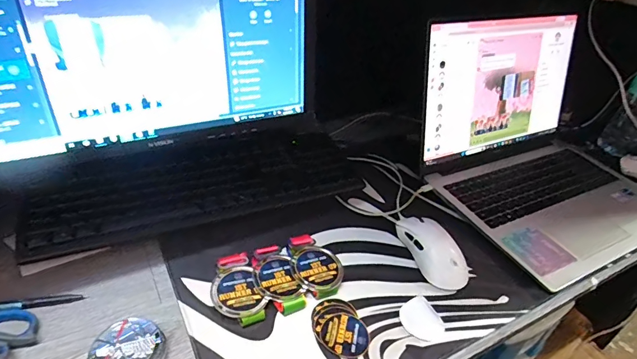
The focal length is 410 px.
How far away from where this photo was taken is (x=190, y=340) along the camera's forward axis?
40.9cm

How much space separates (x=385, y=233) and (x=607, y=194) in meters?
0.386

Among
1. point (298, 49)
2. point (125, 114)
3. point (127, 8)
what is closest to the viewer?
point (127, 8)

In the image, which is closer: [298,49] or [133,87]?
[133,87]

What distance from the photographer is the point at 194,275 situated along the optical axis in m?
0.470

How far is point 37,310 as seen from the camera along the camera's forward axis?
411 mm

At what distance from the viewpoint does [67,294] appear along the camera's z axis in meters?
0.433

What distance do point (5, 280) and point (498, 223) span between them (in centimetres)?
61.2

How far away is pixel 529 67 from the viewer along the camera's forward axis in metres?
0.693

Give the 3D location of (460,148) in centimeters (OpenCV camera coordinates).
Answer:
(23.6, -5.2, 67.8)

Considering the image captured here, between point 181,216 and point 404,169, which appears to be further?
point 404,169

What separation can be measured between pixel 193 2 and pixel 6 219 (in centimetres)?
32.8

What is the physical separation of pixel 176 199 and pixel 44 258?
0.156 meters

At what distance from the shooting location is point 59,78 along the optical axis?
1.445ft

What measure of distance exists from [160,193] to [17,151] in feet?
0.522

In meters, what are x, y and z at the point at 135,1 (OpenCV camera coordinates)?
(-0.199, -0.193, 0.443)

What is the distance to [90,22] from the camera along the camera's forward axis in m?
0.431

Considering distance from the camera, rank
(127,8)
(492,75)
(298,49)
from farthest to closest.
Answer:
(492,75) → (298,49) → (127,8)

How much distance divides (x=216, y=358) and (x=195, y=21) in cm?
37.3

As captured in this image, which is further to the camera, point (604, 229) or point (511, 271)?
point (604, 229)

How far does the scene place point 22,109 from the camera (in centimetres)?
43.7

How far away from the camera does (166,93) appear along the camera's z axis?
0.502 metres

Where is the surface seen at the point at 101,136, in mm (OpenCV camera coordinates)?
(-260, -51, 488)
